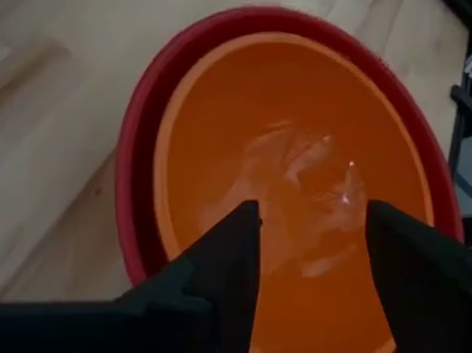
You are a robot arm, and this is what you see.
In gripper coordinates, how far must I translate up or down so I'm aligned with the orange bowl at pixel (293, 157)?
down by 0.061 meters

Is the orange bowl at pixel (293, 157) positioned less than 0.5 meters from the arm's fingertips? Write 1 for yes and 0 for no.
1

